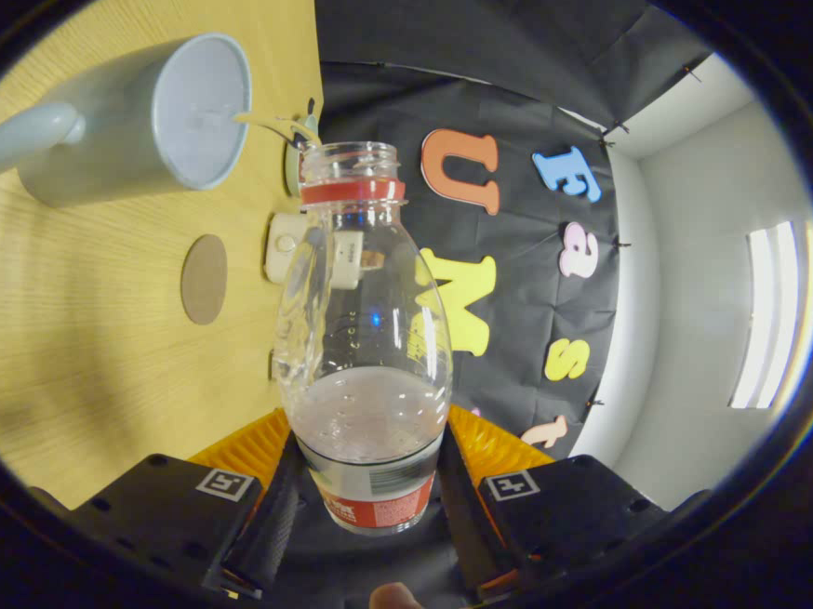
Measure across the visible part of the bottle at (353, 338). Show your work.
Physical span ~ 5.7 cm
Edges: (275, 338), (449, 338)
Span in pixels = 449 - 275 = 174 px
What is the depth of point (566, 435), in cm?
110.3
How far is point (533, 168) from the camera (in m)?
1.013
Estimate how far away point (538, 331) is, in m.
1.029
